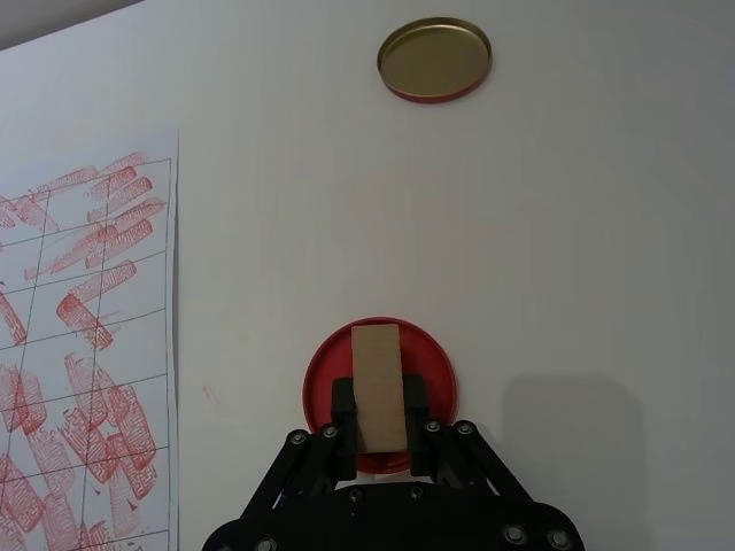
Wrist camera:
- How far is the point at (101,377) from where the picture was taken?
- about 22.0 cm
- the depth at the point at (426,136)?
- about 25.4 cm
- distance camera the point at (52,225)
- about 26.0 cm
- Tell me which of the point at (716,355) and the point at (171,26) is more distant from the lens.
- the point at (171,26)
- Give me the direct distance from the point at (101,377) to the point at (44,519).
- about 6.3 cm
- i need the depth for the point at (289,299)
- about 22.4 cm
